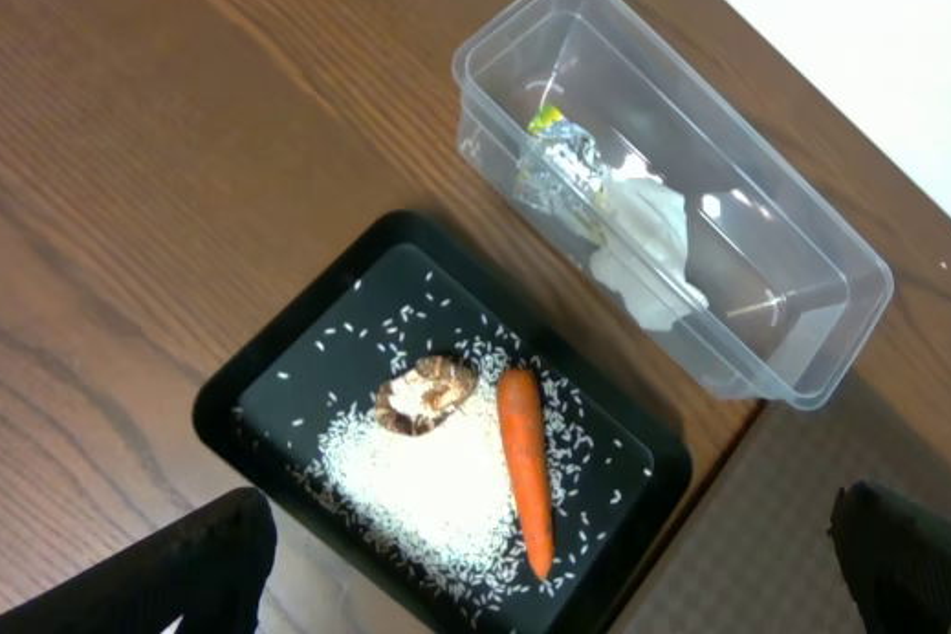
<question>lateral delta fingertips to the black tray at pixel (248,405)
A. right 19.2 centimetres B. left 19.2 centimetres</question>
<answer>B</answer>
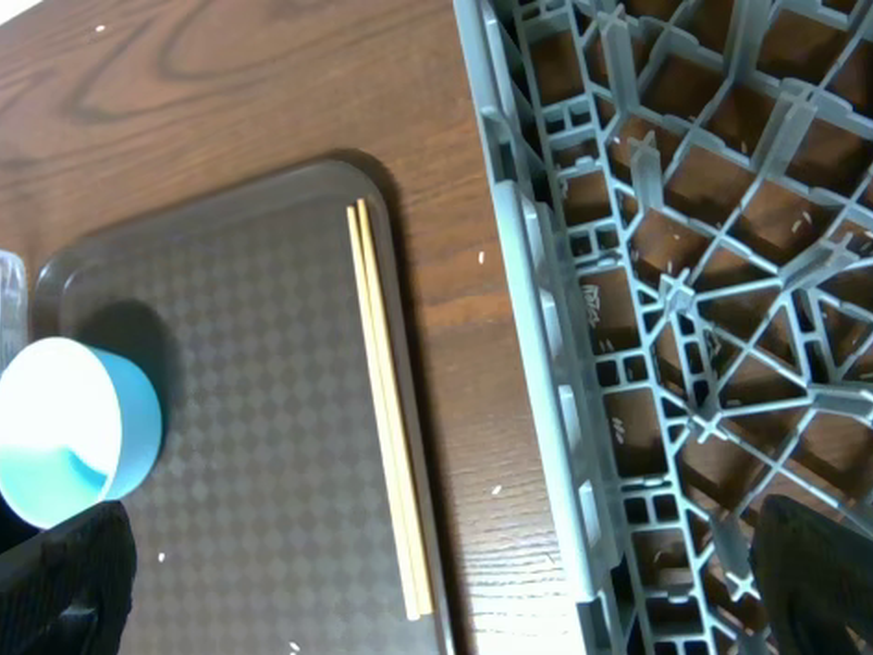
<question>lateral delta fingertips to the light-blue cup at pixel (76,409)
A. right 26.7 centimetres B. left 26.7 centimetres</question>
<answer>B</answer>
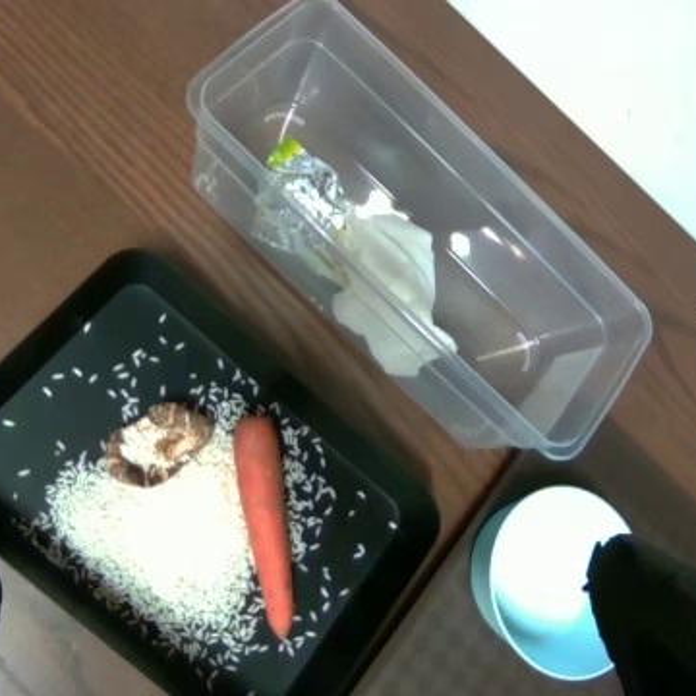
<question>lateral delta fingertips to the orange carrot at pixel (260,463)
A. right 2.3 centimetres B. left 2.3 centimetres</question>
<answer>B</answer>
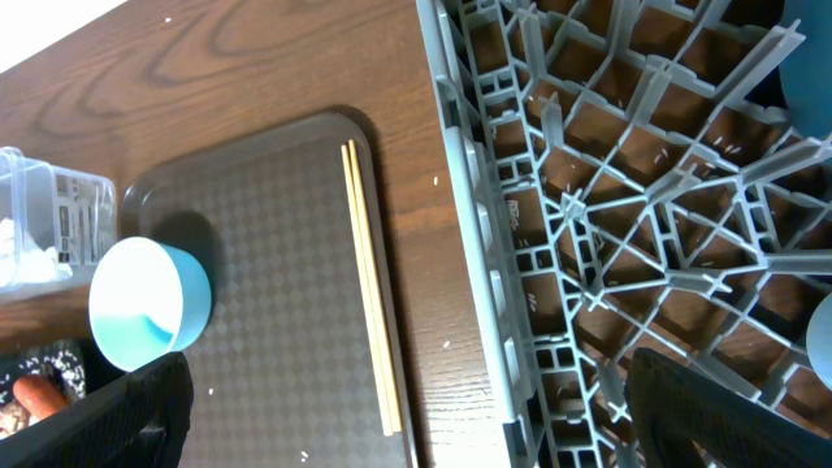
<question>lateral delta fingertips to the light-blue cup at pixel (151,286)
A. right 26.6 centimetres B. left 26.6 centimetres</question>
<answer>B</answer>
